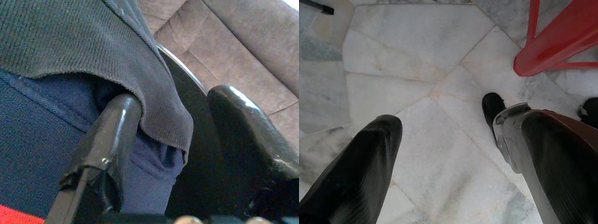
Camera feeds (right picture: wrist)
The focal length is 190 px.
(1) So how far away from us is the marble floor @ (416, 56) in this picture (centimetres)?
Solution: 64.9 centimetres
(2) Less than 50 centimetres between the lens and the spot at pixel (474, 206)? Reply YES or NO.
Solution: NO
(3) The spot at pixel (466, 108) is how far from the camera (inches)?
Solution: 25.2 inches
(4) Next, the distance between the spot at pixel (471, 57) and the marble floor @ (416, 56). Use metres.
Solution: 0.186 metres
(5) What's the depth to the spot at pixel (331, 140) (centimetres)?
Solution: 72.2 centimetres
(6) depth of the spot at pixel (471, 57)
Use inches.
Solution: 24.7 inches
